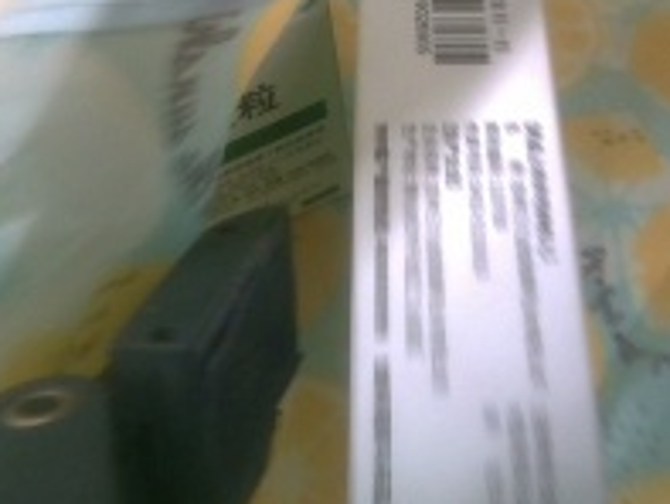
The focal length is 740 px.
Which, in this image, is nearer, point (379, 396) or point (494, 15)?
point (379, 396)

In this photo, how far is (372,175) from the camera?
10.6 cm

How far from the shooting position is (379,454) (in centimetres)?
9.1

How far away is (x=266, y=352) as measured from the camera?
0.087 meters

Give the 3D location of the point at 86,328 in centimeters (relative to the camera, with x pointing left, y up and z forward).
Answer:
(2.8, -0.8, 8.8)

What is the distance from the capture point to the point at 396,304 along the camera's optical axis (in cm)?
9.8

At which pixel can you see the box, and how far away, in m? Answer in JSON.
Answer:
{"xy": [477, 144], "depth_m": 0.106}

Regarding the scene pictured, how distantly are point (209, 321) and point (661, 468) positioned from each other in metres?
0.126

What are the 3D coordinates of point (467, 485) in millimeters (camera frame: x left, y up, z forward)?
(-16, -28, 88)

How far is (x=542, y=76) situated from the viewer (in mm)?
110

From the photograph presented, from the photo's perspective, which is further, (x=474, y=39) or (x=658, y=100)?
(x=658, y=100)

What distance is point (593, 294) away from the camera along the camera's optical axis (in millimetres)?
176

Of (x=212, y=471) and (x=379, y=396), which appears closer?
(x=212, y=471)

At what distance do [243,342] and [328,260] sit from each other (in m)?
0.109

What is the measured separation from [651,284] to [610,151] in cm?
4.0

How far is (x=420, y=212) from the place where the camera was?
103 mm

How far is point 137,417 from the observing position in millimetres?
70

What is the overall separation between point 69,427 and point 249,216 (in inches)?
1.51
